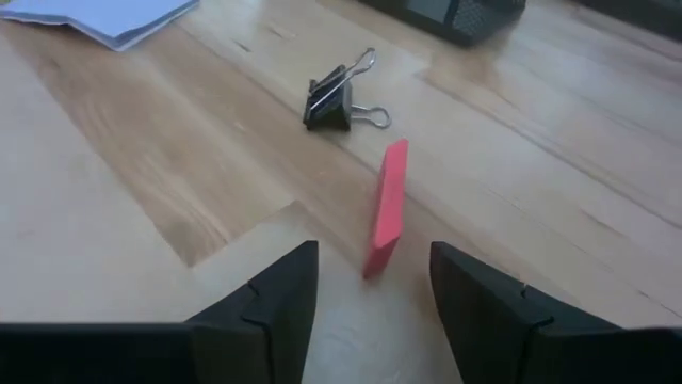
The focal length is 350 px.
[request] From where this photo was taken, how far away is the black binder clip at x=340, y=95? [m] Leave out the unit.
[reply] 0.153
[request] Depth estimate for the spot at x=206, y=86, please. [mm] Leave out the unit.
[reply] 170
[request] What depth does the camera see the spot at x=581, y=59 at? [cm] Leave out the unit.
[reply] 24.5
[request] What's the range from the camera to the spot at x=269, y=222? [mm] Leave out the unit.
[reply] 122
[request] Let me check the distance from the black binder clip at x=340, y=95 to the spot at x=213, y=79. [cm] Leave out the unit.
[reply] 6.9
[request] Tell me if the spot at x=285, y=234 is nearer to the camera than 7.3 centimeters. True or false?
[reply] false
